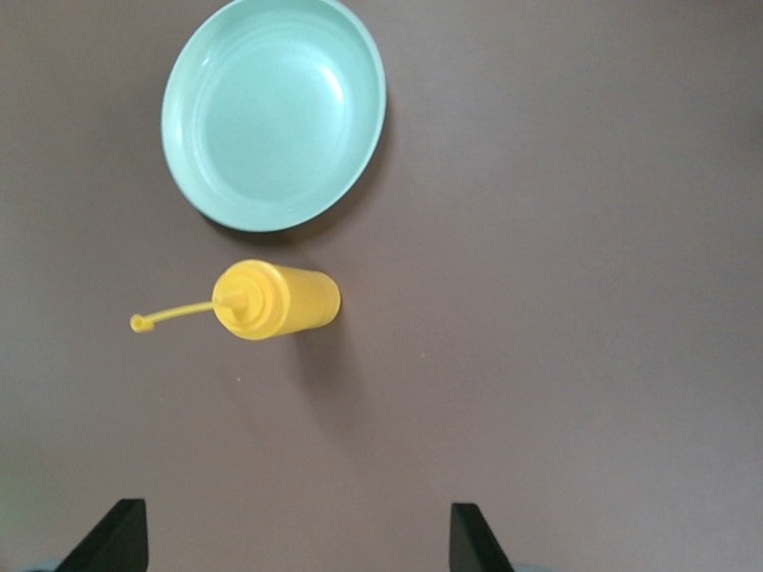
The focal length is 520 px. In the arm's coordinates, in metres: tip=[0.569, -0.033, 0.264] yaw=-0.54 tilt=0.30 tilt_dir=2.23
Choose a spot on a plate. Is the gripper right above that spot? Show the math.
Plate: at (272, 110)
Where the gripper would land: (412, 394)
Gap right in the picture ≈ -0.116 m
Gap up in the picture ≈ 0.242 m
Picture right, in the arm's axes = (cos(yaw), sin(yaw)) = (cos(-0.54), sin(-0.54)) = (0.858, -0.514)
Picture up, in the arm's axes = (-sin(yaw), cos(yaw)) = (0.514, 0.858)
Move = gap right × picture right + gap up × picture up = -0.116 × (0.858, -0.514) + 0.242 × (0.514, 0.858) = (0.025, 0.267) m
Goal = tip + move = (0.569, -0.033) + (0.025, 0.267) = (0.594, 0.234) m
Distance to move = √(0.025² + 0.267²) = 0.268 m
Lined up (within 0.02 m)? 0.268 ≥ 0.02, so no
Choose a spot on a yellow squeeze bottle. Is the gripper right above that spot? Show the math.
Yellow squeeze bottle: at (263, 301)
Where the gripper would land: (412, 394)
Gap right in the picture ≈ -0.063 m
Gap up in the picture ≈ 0.073 m
Picture right, in the arm's axes = (cos(yaw), sin(yaw)) = (cos(-0.54), sin(-0.54)) = (0.858, -0.514)
Picture up, in the arm's axes = (-sin(yaw), cos(yaw)) = (0.514, 0.858)
Move = gap right × picture right + gap up × picture up = -0.063 × (0.858, -0.514) + 0.073 × (0.514, 0.858) = (-0.017, 0.095) m
Goal = tip + move = (0.569, -0.033) + (-0.017, 0.095) = (0.552, 0.062) m
Distance to move = √((-0.017)² + 0.095²) = 0.097 m
Lined up (within 0.02 m)? 0.097 ≥ 0.02, so no
